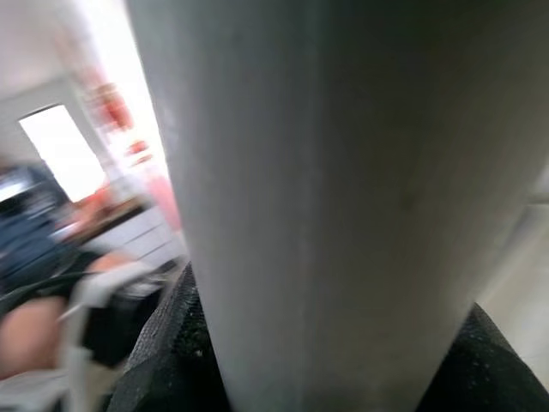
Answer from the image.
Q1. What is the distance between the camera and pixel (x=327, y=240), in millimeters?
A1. It's about 50 millimeters away.

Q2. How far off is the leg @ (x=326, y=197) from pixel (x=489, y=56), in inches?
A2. It comes to 1 inch.

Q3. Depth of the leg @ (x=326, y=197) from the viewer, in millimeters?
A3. I'd estimate 46 millimeters.

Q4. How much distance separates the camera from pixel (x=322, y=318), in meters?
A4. 0.06 meters from the camera.

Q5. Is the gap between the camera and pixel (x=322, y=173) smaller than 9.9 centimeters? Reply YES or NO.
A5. YES

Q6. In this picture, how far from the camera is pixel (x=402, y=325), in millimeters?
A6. Around 58 millimeters.

